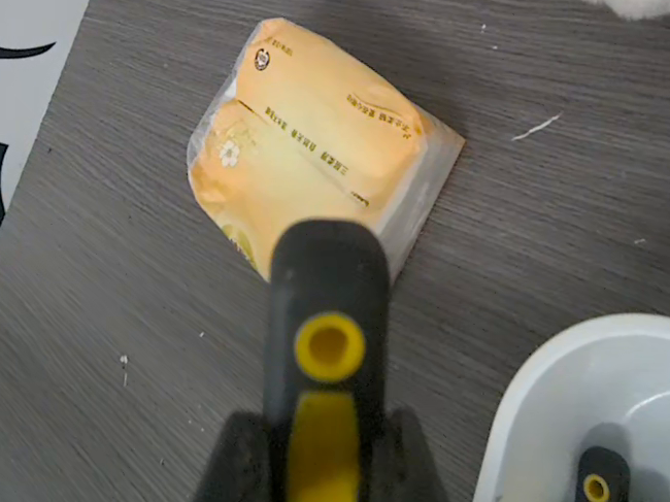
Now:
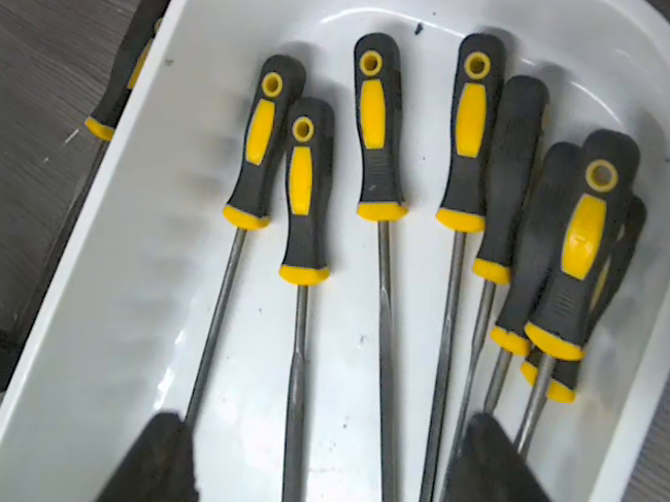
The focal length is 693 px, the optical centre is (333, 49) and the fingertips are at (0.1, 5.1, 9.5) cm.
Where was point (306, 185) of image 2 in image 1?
out of view
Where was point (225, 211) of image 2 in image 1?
out of view
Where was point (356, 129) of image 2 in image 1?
out of view
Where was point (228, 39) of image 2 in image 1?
[540, 443]
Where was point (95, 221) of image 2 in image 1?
out of view
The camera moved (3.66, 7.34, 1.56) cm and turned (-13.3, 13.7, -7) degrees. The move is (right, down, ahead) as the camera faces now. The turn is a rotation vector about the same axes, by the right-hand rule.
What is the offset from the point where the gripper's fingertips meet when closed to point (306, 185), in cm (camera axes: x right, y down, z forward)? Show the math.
Same point in image 1: out of view, so can't triangulate
Depth by eye ~ 24.4 cm
Right of the camera ~ -1.0 cm
Down from the camera ~ 4.4 cm
From the fingertips = (right, down, depth) - fingertips = (-1.0, 4.4, 24.4) - (0.1, 5.1, 9.5) = (-1.1, -0.7, 14.9) cm
Would the fingertips close on that exact spot? no
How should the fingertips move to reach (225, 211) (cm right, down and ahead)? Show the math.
Same point in image 1: out of view, so can't triangulate
Depth by eye ~ 25.6 cm
Right of the camera ~ -4.0 cm
Down from the camera ~ 5.6 cm
From the fingertips = (right, down, depth) - fingertips = (-4.0, 5.6, 25.6) - (0.1, 5.1, 9.5) = (-4.1, 0.5, 16.1) cm
Would the fingertips close on that exact spot? no
